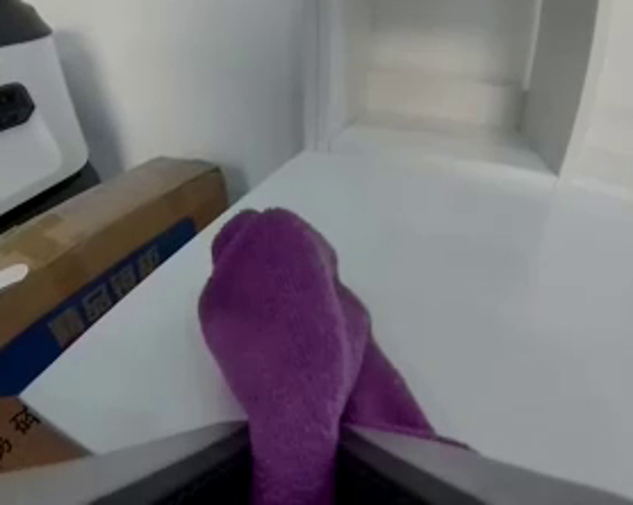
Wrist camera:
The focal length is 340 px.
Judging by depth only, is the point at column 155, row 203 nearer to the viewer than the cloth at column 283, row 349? no
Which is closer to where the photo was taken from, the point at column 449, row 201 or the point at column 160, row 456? the point at column 160, row 456
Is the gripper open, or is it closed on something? The gripper appears to be closed on the fabric between its jaws.
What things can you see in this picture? There is a purple cloth, a white surface with a white open compartment behind it, cardboard boxes, and part of a white and black object on the left.
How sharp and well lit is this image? The scene is lit well enough to see clearly, but the image is somewhat soft and blurry.
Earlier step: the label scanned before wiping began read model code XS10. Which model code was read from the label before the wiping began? XS10
